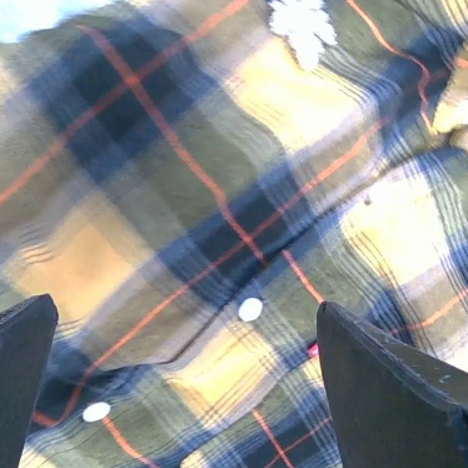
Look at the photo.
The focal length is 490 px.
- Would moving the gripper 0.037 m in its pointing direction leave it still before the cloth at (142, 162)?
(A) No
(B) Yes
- (B)
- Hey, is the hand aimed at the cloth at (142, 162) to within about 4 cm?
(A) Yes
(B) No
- (A)
